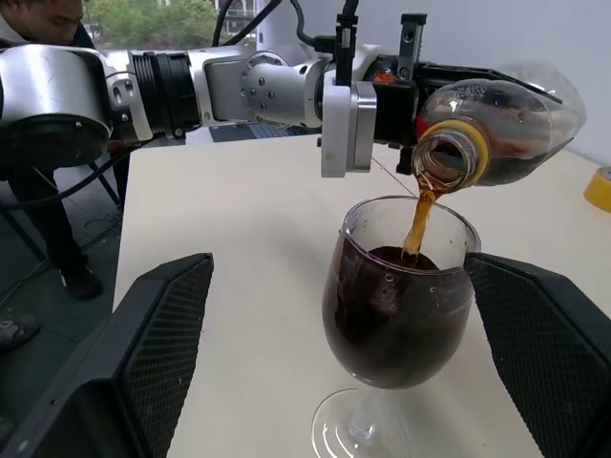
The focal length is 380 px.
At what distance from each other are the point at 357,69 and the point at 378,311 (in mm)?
155

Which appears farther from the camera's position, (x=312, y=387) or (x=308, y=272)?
(x=308, y=272)

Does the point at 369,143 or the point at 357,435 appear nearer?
the point at 369,143

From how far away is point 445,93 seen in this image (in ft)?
0.58

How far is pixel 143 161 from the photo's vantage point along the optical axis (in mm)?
586

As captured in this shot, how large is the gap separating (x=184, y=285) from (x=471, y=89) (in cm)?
15.4

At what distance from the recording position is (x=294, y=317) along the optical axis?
1.094 ft

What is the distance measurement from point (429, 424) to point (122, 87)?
0.32 meters

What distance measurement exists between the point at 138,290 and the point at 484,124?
0.487 ft

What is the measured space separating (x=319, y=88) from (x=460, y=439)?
0.832 ft

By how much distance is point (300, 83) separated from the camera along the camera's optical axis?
0.25 meters

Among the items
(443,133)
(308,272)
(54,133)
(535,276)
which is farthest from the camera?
(308,272)

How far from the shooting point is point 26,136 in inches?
8.99

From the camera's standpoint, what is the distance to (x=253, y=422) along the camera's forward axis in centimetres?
25.5

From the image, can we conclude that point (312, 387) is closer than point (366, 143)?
No

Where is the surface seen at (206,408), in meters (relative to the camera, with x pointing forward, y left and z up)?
(0.260, 0.066, -0.124)

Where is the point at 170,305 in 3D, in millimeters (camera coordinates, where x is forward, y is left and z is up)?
(73, 25, -15)

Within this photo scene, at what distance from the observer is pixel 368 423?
10.18 inches

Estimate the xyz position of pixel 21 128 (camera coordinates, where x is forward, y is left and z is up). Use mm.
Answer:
(225, 169, 62)

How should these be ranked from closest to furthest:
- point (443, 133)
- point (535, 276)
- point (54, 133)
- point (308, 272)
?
point (535, 276) < point (443, 133) < point (54, 133) < point (308, 272)

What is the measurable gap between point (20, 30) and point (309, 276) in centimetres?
97.7

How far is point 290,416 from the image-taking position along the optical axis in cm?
26.0

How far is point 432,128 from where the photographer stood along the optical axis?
160mm
